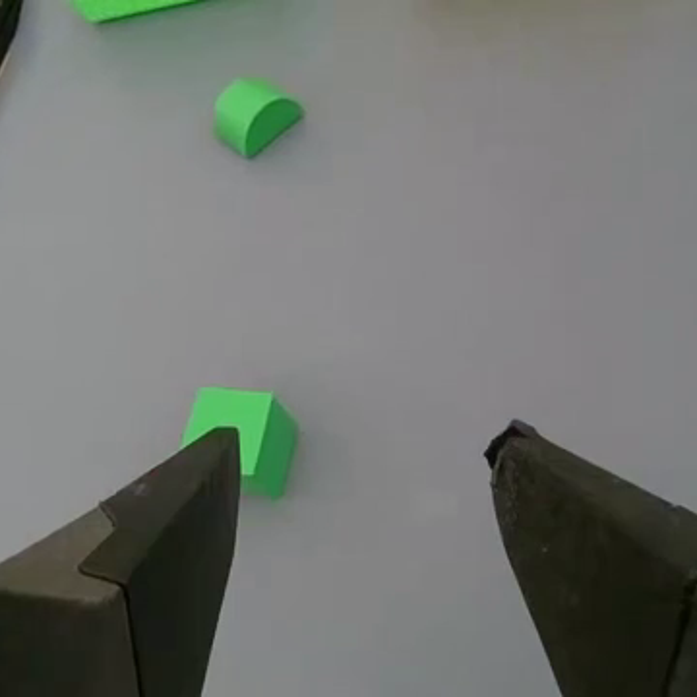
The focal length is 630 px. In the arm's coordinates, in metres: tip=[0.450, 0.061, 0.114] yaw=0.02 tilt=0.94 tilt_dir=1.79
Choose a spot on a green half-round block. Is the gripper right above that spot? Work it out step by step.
Green half-round block: at (256, 117)
Going straight down, the gripper lands at: (433, 595)
Offset right in the picture ≈ -0.058 m
Offset up in the picture ≈ 0.218 m
Picture right, in the arm's axes = (cos(yaw), sin(yaw)) = (cos(0.02), sin(0.02)) = (1.000, 0.020)
Picture up, in the arm's axes = (-sin(yaw), cos(yaw)) = (-0.020, 1.000)
Move = offset right × picture right + offset up × picture up = -0.058 × (1.000, 0.020) + 0.218 × (-0.020, 1.000) = (-0.062, 0.217) m
Goal = tip + move = (0.450, 0.061) + (-0.062, 0.217) = (0.388, 0.278) m
Distance to move = √((-0.062)² + 0.217²) = 0.226 m
Lined up (within 0.02 m)? 0.226 ≥ 0.02, so no
